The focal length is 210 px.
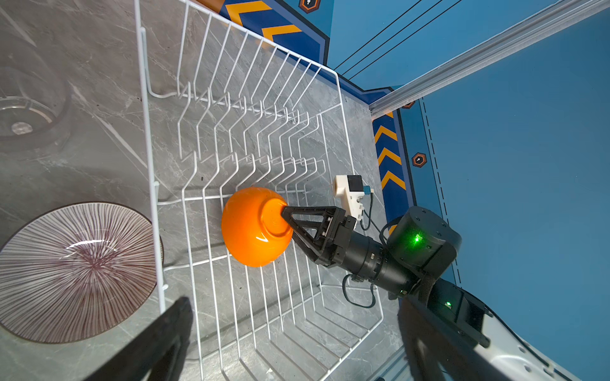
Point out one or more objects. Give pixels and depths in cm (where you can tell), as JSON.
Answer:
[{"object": "white wire dish rack", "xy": [149, 131]}, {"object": "orange bowl", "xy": [251, 227], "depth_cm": 28.5}, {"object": "clear glass tumbler", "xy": [29, 109]}, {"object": "striped bowl", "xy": [75, 270], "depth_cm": 23.0}]

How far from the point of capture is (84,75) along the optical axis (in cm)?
26.2

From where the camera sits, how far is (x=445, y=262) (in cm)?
24.8

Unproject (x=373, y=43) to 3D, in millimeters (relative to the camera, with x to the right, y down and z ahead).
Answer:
(194, -340, 542)

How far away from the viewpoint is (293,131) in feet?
1.585

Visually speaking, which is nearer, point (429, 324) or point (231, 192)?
point (429, 324)

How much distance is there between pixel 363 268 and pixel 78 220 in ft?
1.125

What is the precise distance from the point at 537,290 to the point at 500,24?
0.593m

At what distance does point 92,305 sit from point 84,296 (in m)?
0.013

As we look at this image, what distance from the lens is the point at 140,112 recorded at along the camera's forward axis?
0.294 metres

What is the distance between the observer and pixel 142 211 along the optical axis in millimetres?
275

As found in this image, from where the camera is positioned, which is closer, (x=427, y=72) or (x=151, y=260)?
(x=151, y=260)

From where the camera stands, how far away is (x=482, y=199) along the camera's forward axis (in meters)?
0.574

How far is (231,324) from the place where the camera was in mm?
320

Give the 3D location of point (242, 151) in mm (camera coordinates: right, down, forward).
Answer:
(-99, -60, 389)

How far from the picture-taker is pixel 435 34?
53.2 centimetres

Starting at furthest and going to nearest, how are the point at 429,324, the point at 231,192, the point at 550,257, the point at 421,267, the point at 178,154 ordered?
the point at 550,257 > the point at 231,192 > the point at 178,154 > the point at 421,267 > the point at 429,324

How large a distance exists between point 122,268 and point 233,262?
0.138m
